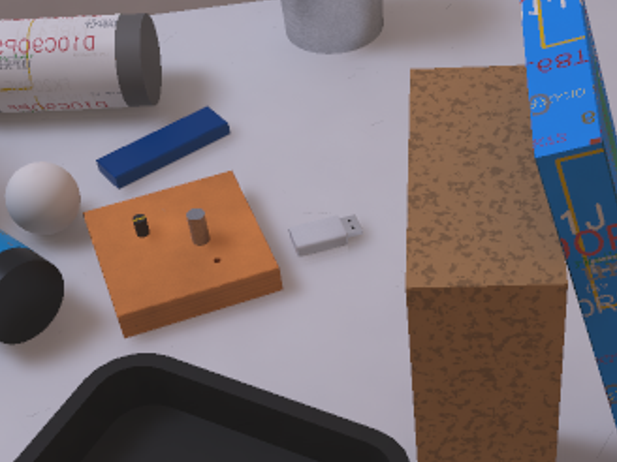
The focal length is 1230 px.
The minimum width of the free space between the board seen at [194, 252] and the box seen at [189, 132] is 0.030 m.
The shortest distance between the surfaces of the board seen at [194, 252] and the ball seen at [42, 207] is 0.004 m.
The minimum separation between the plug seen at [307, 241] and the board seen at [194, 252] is 0.015 m.
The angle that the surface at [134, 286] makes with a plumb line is 90°.
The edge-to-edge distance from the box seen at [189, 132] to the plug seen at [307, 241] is 0.099 m.
